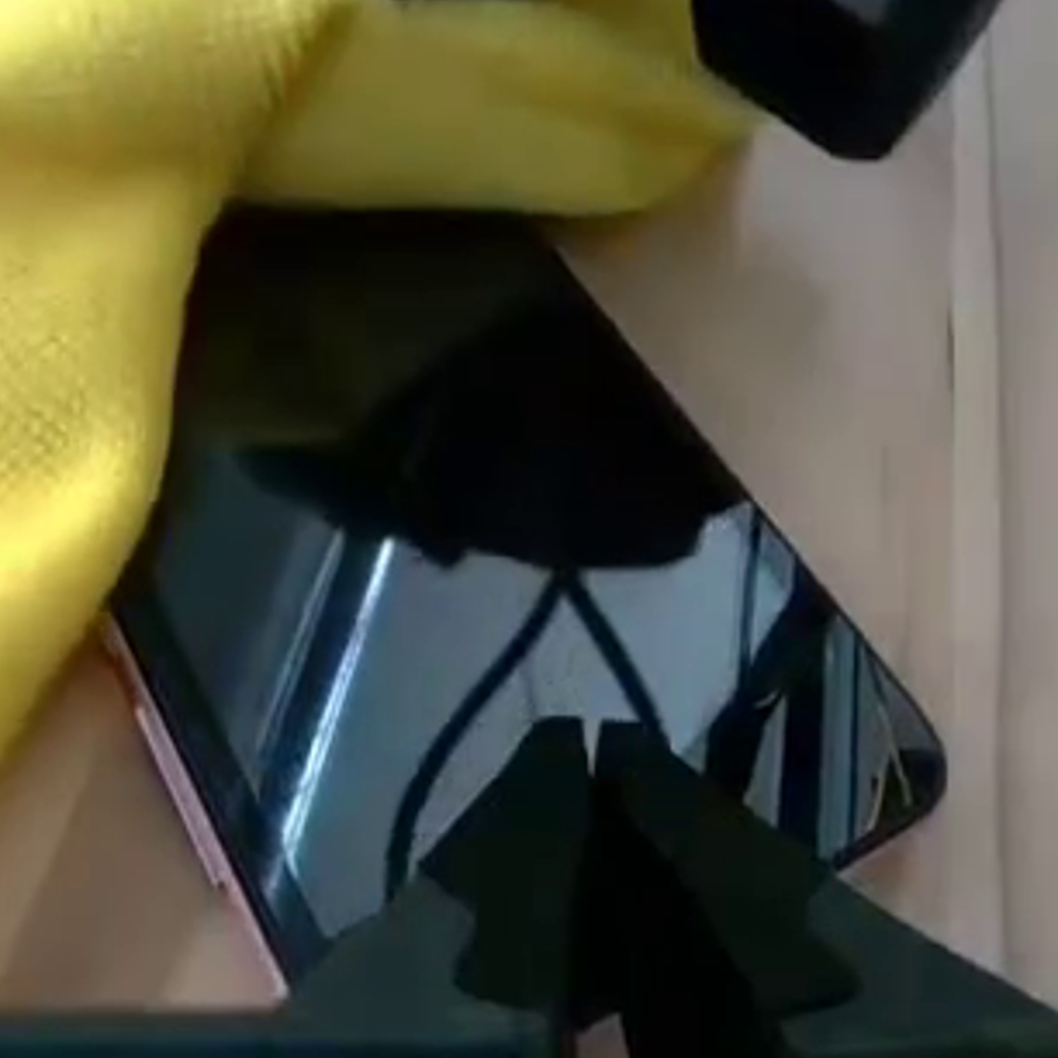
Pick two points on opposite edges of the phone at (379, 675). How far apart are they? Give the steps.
Actual size ≈ 8.1 cm
Edge pixels: (189, 828), (691, 426)
Size in pixels = √((691 - 189)² + (828 - 426)²) = 643 px
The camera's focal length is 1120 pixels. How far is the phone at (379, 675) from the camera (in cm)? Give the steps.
Depth = focal length · actual size / size in pixels = 1120 · 8.1 / 643 = 14.1 cm
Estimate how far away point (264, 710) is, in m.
0.126
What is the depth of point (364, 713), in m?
0.127
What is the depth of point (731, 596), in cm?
13.7
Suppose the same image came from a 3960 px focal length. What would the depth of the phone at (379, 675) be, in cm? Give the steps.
Depth = focal length · actual size / size in pixels = 3960 · 8.1 / 643 = 49.9 cm
